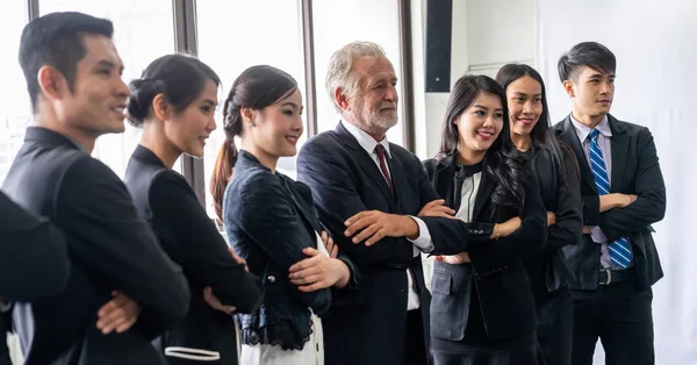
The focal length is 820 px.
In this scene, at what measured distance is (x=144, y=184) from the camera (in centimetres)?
183

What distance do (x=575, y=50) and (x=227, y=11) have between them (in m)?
1.82

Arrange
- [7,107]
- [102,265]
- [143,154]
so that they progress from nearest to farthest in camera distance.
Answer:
[102,265] < [143,154] < [7,107]

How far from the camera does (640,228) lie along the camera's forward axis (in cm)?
334

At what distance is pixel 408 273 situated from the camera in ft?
8.80

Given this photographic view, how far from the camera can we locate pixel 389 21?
5.32m

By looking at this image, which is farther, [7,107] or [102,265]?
[7,107]

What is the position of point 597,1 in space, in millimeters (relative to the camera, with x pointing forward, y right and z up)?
(4785, 1457, 1056)

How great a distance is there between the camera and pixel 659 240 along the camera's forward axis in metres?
4.62

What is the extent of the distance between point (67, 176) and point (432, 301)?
171 centimetres

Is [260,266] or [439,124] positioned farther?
[439,124]

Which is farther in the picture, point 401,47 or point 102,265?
point 401,47

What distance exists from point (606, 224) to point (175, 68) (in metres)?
2.02

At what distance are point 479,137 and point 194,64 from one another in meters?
1.25

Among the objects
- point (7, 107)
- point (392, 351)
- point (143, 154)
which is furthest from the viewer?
point (7, 107)

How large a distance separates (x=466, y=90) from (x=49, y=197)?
70.3 inches

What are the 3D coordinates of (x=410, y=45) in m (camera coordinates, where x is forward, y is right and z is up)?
(5.39, 0.41, 0.90)

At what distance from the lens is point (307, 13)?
4.77 metres

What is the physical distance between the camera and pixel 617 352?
11.0 ft

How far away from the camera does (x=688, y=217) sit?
4.55 m

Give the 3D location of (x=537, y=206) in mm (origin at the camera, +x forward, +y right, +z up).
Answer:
(2939, 678, -86)

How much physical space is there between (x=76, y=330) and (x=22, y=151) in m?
0.38

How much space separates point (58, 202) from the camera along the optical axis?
154 centimetres
